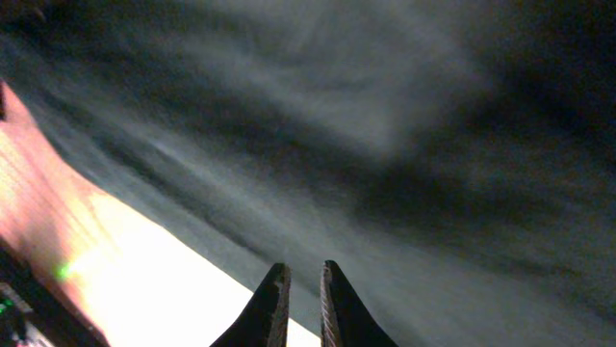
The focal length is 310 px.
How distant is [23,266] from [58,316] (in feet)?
0.24

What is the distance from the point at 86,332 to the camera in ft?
1.05

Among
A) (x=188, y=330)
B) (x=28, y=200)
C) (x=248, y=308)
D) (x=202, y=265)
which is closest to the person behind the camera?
(x=248, y=308)

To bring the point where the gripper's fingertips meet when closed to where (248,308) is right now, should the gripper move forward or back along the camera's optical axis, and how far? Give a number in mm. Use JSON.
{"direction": "back", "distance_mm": 30}

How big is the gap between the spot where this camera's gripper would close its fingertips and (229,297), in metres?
0.14

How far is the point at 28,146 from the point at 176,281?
174 millimetres

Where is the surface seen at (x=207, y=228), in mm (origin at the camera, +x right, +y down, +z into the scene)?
(-62, 36, 198)

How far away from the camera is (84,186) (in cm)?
24.6

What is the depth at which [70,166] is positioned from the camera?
0.24 m

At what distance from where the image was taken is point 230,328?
0.188ft

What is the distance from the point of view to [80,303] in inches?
12.30

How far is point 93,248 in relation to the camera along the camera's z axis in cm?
26.9

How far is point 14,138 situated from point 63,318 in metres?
0.19

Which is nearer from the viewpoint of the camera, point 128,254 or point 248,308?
point 248,308

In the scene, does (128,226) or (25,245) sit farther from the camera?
(25,245)

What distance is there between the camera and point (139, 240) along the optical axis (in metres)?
0.24

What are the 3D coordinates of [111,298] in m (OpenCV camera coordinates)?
(-0.178, 0.116, 0.284)

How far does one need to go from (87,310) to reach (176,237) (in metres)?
0.19

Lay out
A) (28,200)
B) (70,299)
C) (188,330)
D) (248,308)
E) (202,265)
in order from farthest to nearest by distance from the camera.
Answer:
(70,299), (28,200), (188,330), (202,265), (248,308)

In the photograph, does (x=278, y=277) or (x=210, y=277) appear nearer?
(x=278, y=277)

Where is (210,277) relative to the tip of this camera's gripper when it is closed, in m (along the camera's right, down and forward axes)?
(-0.067, 0.039, 0.125)

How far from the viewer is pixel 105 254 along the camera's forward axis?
0.870 feet

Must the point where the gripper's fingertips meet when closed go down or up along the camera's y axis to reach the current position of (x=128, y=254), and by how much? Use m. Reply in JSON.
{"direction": "down", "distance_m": 0.032}

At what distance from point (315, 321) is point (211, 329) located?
100 millimetres

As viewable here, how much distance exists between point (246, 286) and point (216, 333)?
0.06 m

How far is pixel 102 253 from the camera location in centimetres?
26.6

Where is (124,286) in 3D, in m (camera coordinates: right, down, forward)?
(-0.156, 0.099, 0.268)
